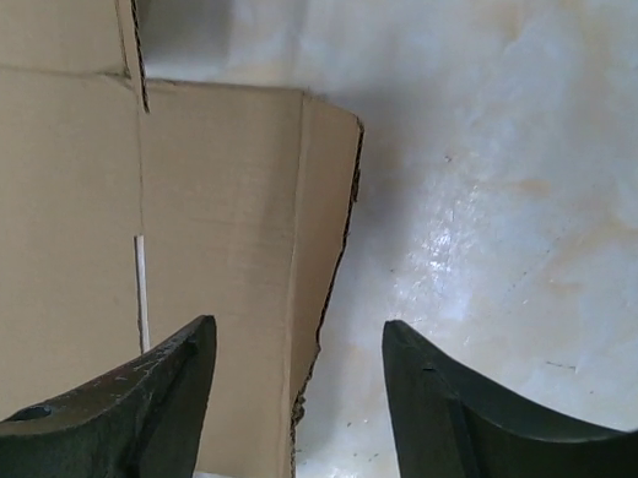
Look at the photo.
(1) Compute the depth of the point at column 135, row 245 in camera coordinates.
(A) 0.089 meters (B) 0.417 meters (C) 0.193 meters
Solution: C
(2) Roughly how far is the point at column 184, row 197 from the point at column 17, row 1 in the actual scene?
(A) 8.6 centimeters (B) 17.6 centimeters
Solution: A
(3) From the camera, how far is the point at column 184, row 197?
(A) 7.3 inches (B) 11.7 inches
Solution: A
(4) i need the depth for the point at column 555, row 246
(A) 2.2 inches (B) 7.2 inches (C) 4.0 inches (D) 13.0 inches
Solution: B
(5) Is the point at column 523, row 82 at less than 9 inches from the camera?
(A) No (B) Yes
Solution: B
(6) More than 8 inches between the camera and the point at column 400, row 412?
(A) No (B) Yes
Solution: A
